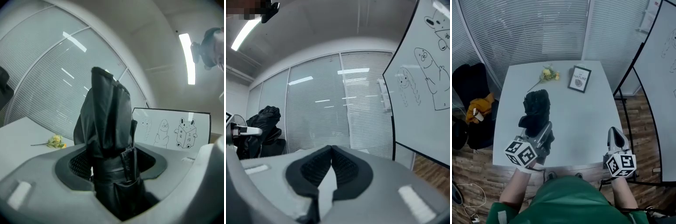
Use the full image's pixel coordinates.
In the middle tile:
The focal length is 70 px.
Comparing the spot at (276, 82) with the spot at (279, 142), the object at greater depth is the spot at (276, 82).
Comparing the spot at (309, 141) with the spot at (350, 45), the object at greater depth is the spot at (350, 45).
distance from the spot at (340, 97) to the spot at (279, 142) is roughly 1296 mm
The spot at (328, 115) sits 1029 mm from the camera.
The camera is separated from the spot at (340, 97) by 1046 mm.
Looking through the camera, the spot at (351, 49) is about 1149 mm away.
